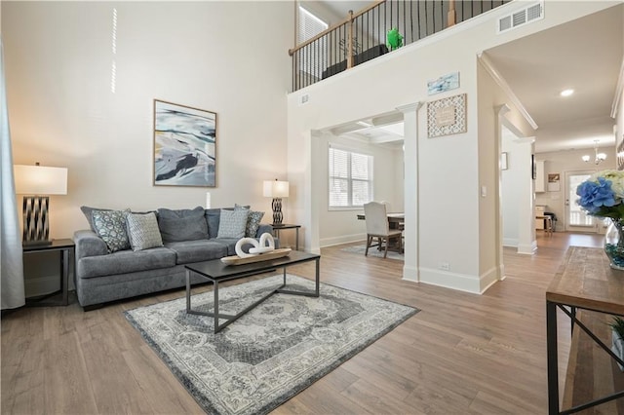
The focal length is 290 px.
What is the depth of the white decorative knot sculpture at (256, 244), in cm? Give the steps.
Endpoints: (234, 250), (274, 240)
True span ≈ 38.4 cm
Span in pixels = √((274 − 234)² + (250 − 240)²) = 41 px
Depth = focal length × true span ÷ span in pixels = 290 × 38.4 ÷ 41 = 271.6 cm
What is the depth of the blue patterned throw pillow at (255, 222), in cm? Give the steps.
Endpoints: (257, 211), (248, 237)
True span ≈ 39.8 cm
Span in pixels = √((257 − 248)² + (237 − 211)²) = 28 px
Depth = focal length × true span ÷ span in pixels = 290 × 39.8 ÷ 28 = 412.2 cm
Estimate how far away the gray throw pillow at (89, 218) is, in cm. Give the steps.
Endpoints: (80, 209), (112, 210)
True span ≈ 35.2 cm
Span in pixels = √((112 − 80)² + (210 − 209)²) = 32 px
Depth = focal length × true span ÷ span in pixels = 290 × 35.2 ÷ 32 = 319.0 cm
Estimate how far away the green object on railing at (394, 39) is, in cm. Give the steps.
Endpoints: (393, 27), (393, 50)
True span ≈ 34.3 cm
Span in pixels = 50 − 27 = 23 px
Depth = focal length × true span ÷ span in pixels = 290 × 34.3 ÷ 23 = 432.5 cm
